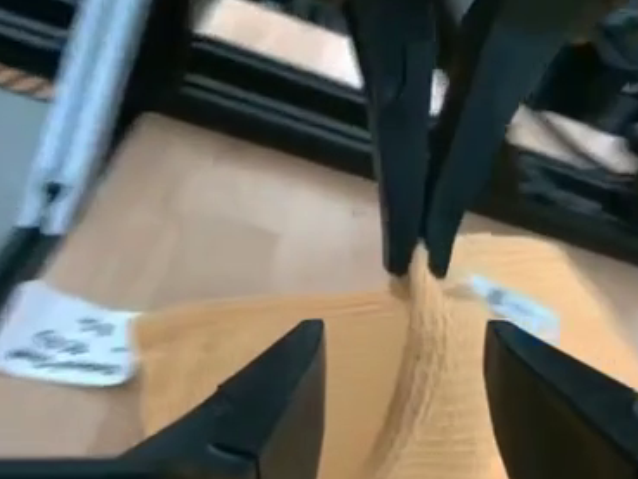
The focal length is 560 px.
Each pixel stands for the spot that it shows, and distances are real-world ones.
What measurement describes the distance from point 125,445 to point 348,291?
0.405 feet

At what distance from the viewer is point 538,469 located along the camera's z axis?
7.9 centimetres

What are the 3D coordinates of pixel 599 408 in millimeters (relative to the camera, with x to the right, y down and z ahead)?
(35, 21, 68)

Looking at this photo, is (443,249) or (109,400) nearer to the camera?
(443,249)

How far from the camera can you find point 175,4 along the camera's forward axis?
0.294 metres

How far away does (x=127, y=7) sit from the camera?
261mm

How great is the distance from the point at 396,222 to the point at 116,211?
0.191m

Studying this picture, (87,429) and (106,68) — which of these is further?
(106,68)

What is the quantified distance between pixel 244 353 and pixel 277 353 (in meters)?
0.152

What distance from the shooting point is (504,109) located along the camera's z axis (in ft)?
0.366

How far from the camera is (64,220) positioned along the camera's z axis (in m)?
0.254

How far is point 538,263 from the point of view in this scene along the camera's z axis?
0.326m

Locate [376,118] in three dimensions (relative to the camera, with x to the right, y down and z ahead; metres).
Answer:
(0.012, -0.024, 0.113)

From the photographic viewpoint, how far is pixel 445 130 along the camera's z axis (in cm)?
11.7

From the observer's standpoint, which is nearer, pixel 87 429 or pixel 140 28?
pixel 87 429

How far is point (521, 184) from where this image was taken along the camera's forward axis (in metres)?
0.354

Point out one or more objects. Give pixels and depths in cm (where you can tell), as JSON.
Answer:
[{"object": "towel", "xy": [415, 286]}, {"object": "white sticker", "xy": [59, 338], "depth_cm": 21.8}]

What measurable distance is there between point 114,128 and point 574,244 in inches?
11.53
